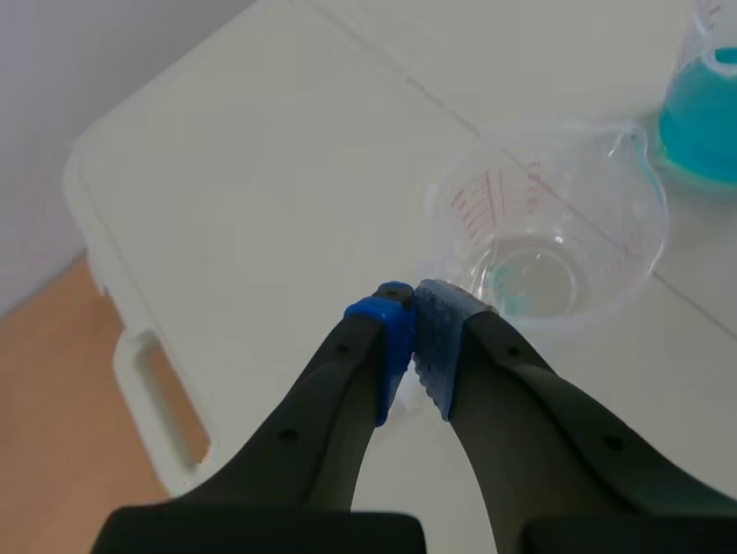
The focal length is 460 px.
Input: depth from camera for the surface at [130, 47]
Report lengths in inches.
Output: Roughly 20.7 in.
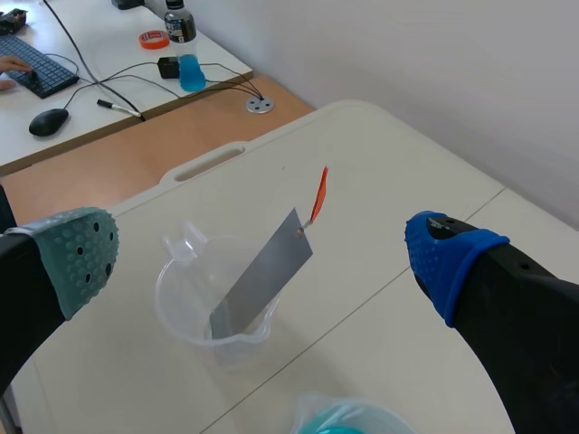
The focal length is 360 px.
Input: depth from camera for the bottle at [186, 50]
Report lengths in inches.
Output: Roughly 35.2 in.
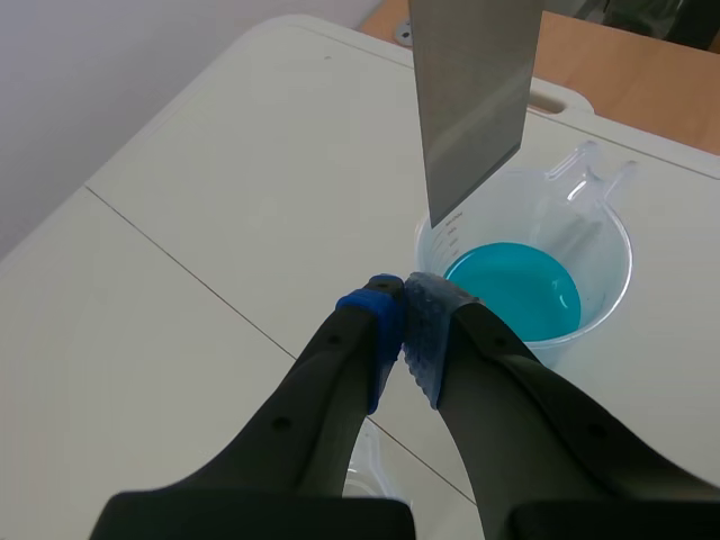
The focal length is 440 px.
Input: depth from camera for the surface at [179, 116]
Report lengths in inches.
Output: Roughly 16.7 in.
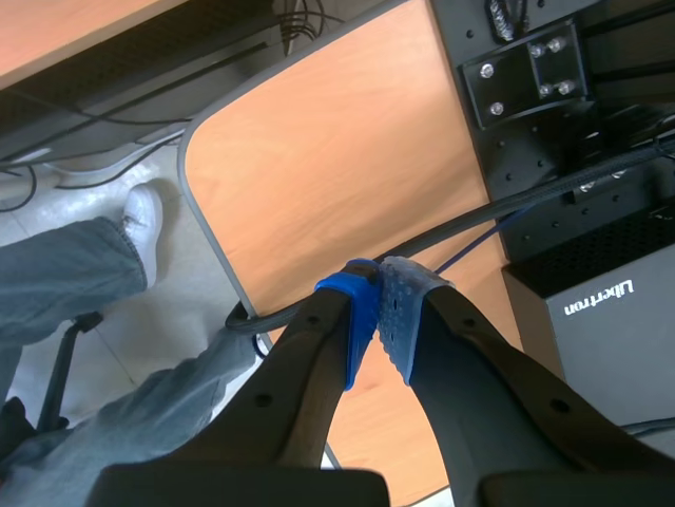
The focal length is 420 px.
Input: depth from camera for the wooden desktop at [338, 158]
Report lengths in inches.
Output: Roughly 13.8 in.
